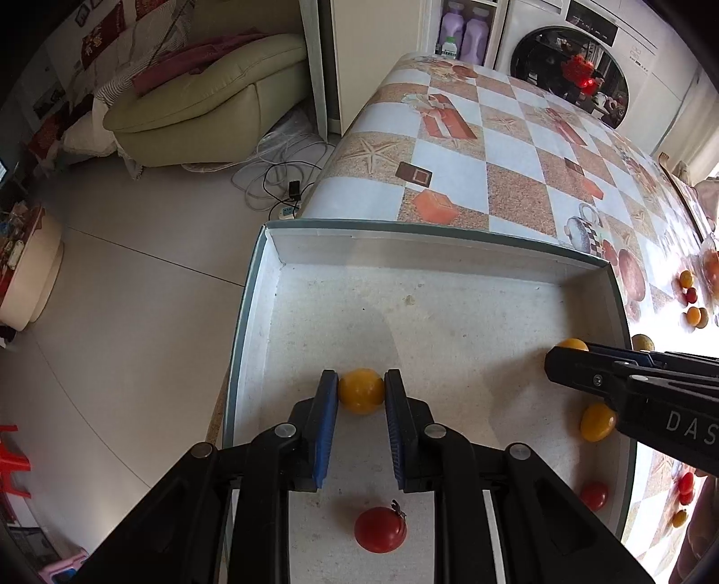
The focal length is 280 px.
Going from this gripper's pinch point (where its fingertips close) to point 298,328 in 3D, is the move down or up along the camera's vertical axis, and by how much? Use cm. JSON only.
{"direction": "up", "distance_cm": 2.4}

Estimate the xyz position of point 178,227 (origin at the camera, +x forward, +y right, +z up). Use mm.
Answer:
(892, -726, 315)

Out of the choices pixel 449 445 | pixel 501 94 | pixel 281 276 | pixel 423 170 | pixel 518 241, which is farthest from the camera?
pixel 501 94

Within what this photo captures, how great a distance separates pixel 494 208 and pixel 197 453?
22.1 cm

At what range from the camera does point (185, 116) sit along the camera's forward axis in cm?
62.0

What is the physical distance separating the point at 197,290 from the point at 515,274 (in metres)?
0.90

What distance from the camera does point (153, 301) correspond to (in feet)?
2.55

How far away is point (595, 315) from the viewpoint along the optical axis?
0.14 m

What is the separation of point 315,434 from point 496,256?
125 mm

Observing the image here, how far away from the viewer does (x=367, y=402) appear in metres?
0.11

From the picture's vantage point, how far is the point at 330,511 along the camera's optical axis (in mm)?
105

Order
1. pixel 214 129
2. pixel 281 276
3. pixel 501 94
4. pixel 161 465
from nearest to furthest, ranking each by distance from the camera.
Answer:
pixel 281 276 → pixel 501 94 → pixel 161 465 → pixel 214 129

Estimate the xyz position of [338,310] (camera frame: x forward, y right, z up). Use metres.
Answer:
(0.143, -0.012, -0.002)

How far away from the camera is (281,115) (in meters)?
0.81

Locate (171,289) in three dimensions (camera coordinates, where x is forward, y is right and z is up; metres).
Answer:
(0.793, -0.655, 0.058)

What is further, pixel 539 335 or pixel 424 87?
pixel 424 87

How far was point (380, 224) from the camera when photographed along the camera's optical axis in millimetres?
127

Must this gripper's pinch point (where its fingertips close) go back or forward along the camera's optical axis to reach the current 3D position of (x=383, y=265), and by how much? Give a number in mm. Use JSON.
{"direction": "forward", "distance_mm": 20}

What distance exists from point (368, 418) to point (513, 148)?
27.0cm

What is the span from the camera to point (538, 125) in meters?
0.24

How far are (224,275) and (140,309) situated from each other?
0.38 metres

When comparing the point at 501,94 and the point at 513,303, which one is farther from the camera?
the point at 501,94

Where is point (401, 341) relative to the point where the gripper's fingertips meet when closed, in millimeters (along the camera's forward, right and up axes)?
(7, 20, 17)

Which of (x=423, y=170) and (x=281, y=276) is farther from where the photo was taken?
(x=423, y=170)

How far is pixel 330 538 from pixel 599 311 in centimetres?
20.5

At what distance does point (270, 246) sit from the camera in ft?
0.42

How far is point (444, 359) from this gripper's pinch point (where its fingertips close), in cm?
4.3
